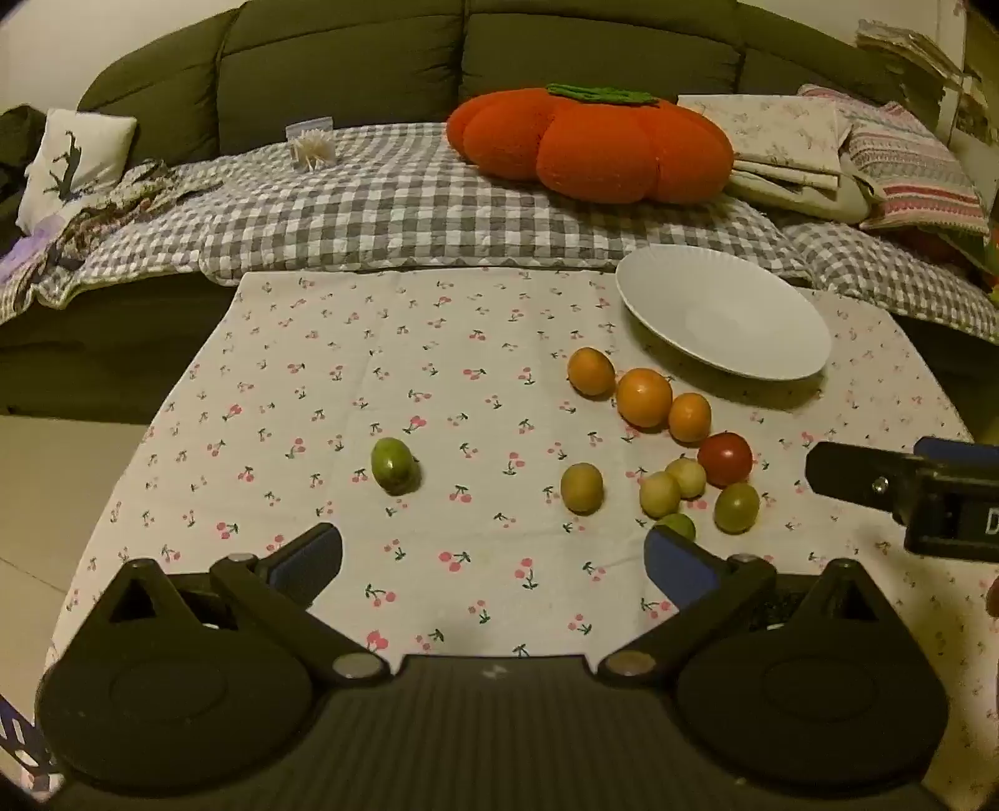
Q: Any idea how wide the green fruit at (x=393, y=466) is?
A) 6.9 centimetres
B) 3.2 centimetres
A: B) 3.2 centimetres
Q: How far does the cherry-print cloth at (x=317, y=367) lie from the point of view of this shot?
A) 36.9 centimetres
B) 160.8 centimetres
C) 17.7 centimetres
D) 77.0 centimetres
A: A) 36.9 centimetres
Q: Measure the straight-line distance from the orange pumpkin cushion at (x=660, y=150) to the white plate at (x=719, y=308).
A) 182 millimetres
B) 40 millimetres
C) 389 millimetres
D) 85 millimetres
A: A) 182 millimetres
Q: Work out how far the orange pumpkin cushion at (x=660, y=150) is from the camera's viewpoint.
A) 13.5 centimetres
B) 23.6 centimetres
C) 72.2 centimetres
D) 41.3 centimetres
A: D) 41.3 centimetres
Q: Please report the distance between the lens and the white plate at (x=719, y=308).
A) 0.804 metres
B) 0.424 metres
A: B) 0.424 metres
